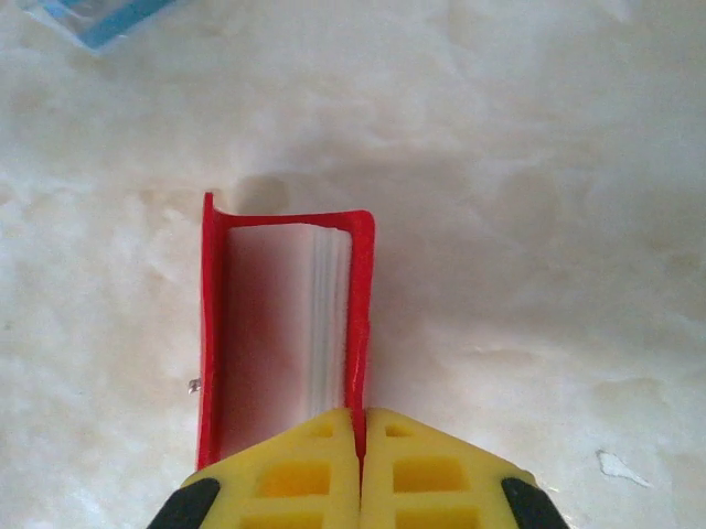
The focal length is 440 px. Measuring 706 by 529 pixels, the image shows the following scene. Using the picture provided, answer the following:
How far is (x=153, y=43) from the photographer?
0.628ft

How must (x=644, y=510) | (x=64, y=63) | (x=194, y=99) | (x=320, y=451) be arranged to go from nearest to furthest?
(x=320, y=451) → (x=644, y=510) → (x=194, y=99) → (x=64, y=63)

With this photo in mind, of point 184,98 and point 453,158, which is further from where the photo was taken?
point 184,98

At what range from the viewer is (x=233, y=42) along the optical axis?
0.586ft

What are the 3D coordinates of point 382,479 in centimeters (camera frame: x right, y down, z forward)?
(0.4, 3.1, 6.4)

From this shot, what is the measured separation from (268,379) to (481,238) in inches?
3.32

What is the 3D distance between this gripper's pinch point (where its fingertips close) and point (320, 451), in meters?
0.023

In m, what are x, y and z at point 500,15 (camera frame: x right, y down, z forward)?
(0.050, -0.086, 0.146)

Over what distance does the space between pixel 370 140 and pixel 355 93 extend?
0.063 ft

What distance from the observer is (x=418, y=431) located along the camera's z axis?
79 millimetres

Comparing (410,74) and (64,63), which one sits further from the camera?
(64,63)

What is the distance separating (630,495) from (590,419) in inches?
1.02

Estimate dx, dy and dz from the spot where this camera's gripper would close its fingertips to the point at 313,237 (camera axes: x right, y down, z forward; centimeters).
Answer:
(-1.2, -4.4, 2.7)

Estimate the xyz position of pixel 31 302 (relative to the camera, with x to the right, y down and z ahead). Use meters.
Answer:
(-0.164, 0.017, 0.219)

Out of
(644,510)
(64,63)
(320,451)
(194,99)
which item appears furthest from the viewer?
(64,63)

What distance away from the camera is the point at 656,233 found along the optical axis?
0.436 feet

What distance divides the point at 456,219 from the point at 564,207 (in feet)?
0.114

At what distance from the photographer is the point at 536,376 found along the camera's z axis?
0.145m

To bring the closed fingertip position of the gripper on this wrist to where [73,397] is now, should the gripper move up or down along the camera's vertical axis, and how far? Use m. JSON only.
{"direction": "down", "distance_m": 0.028}

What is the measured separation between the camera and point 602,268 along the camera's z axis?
0.138 metres

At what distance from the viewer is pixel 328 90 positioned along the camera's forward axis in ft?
0.544

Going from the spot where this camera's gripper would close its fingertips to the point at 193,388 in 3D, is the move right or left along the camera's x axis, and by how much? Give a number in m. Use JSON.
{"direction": "left", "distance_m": 0.070}

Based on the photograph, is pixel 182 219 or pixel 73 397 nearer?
pixel 182 219

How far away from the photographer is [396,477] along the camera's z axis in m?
0.070

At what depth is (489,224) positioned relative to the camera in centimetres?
14.9

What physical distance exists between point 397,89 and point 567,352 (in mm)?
109

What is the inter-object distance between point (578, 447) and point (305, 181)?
0.442 feet
